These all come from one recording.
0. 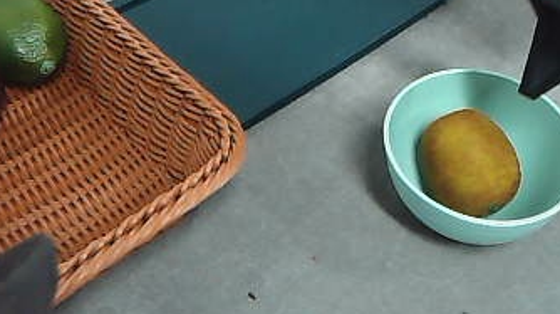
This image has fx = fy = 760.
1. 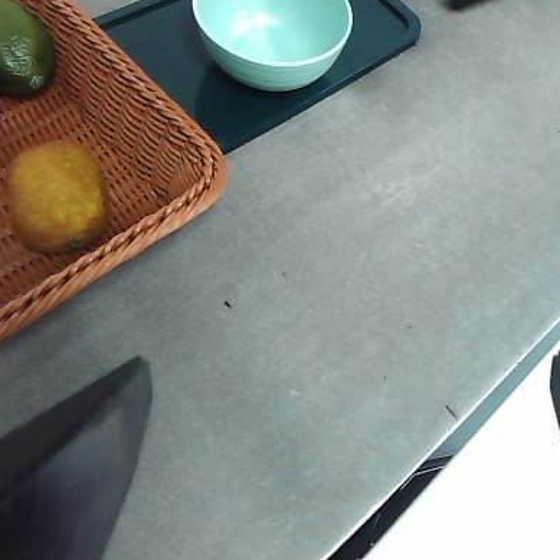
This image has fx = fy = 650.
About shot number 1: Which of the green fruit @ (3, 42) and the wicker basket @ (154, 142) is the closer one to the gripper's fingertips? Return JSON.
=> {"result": "wicker basket"}
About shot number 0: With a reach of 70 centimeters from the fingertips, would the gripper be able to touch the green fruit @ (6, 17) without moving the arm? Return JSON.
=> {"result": true}
